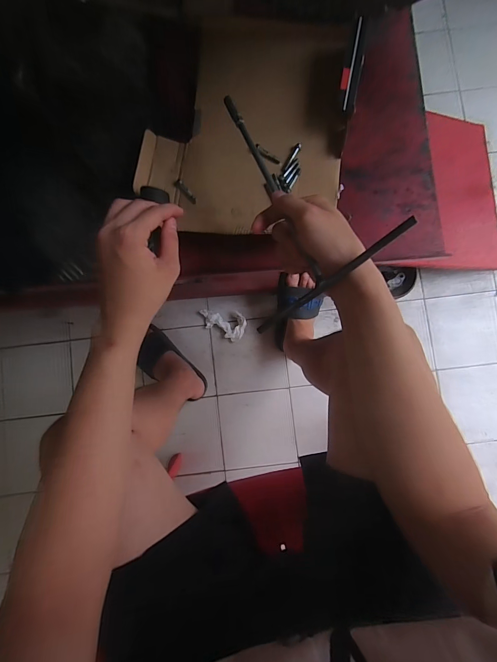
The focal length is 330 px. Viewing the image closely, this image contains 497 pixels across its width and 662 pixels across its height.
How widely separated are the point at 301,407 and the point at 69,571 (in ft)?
2.183

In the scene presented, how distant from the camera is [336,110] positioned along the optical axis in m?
0.439

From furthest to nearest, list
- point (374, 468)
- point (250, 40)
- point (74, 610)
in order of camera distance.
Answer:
1. point (250, 40)
2. point (374, 468)
3. point (74, 610)

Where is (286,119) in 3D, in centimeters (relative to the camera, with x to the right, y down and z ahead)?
(5.2, -29.1, 45.1)

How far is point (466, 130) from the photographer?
0.870m

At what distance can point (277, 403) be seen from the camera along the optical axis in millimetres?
881

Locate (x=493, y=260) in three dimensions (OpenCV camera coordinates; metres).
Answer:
(0.647, -0.187, 0.869)

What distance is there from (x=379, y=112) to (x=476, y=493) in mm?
470

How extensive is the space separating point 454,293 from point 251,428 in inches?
25.67

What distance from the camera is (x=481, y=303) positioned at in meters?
0.870

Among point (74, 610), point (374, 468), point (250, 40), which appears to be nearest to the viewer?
point (74, 610)

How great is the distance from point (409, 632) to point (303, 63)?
1.979ft

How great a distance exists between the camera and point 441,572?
11.11 inches

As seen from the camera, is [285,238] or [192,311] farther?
[192,311]

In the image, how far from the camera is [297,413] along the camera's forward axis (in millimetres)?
866

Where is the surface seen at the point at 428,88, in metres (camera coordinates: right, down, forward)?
(0.512, -0.689, 0.933)

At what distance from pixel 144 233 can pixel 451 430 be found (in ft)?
1.102

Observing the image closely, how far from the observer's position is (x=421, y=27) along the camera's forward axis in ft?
3.039

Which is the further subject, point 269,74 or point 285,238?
point 269,74

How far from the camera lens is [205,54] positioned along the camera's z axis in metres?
0.437

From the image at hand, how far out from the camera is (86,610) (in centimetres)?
25.9

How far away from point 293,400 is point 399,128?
0.634 m

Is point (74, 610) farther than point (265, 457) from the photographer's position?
No
